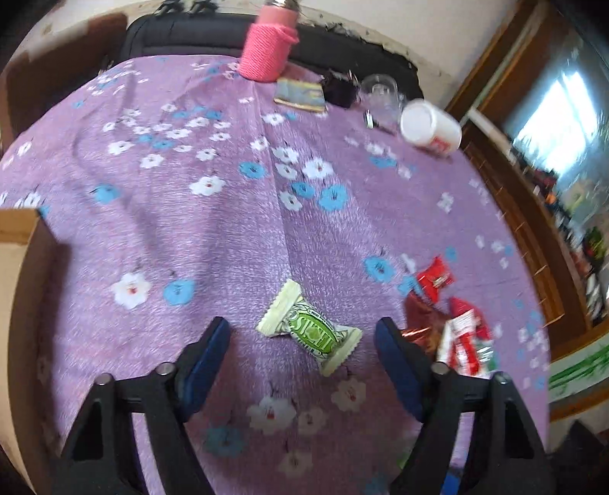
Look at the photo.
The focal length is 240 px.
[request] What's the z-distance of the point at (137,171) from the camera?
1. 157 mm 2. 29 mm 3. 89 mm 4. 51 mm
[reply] 1
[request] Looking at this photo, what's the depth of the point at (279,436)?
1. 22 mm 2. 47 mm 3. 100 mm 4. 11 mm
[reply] 3
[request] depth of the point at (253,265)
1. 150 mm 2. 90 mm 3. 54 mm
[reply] 1
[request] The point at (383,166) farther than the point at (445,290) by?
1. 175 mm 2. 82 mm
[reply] 2
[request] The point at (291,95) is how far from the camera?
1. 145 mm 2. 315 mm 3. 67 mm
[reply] 2
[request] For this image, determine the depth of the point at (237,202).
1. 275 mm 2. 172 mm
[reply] 2
